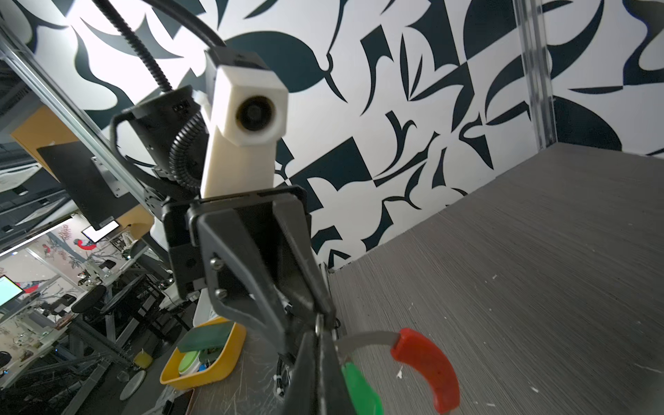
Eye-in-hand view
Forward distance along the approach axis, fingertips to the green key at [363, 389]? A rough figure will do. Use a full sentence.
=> The forward offset of the green key at [363, 389] from the gripper's fingertips along the approach axis is 0.01 m.
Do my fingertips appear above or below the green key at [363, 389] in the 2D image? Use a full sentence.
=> In the 2D image, the fingertips are above the green key at [363, 389].
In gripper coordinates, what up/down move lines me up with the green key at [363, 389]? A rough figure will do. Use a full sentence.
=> The gripper's vertical error to the green key at [363, 389], expressed in its own frame, is 0.05 m down.
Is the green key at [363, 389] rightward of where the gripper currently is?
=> yes
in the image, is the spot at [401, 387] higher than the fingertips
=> No.
